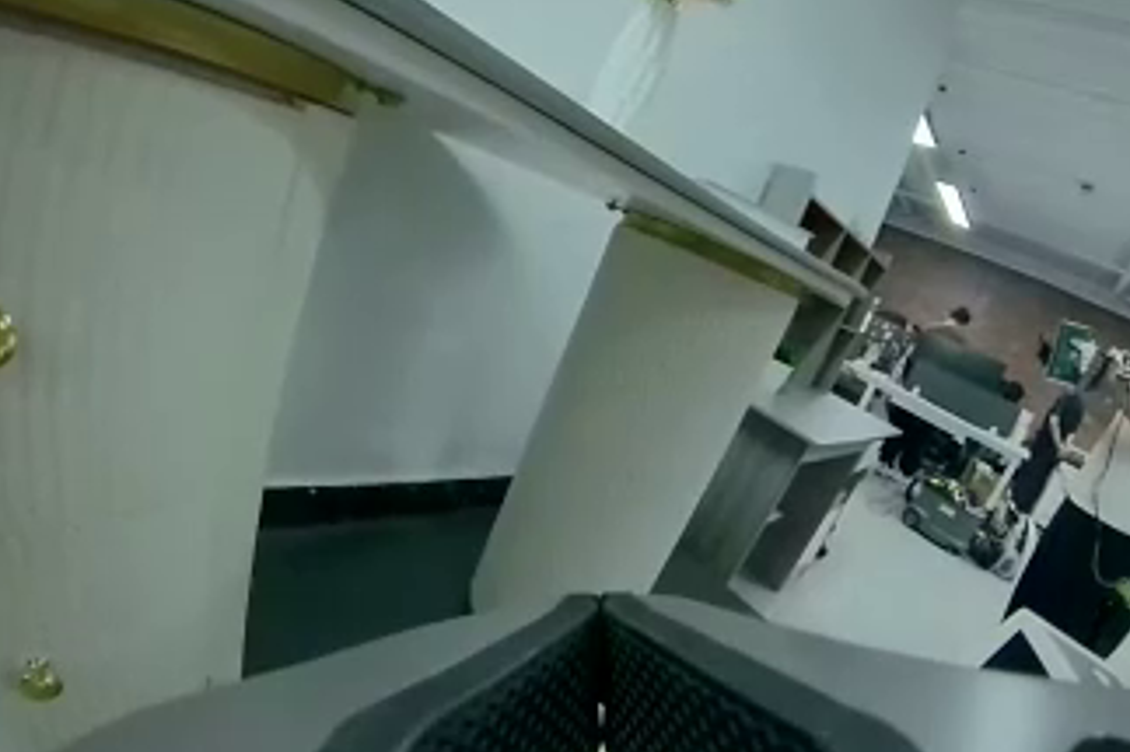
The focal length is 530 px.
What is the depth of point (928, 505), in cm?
328.8
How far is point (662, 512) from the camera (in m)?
0.735
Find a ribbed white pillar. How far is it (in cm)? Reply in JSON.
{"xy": [673, 344], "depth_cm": 64.3}
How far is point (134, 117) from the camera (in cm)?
16.3
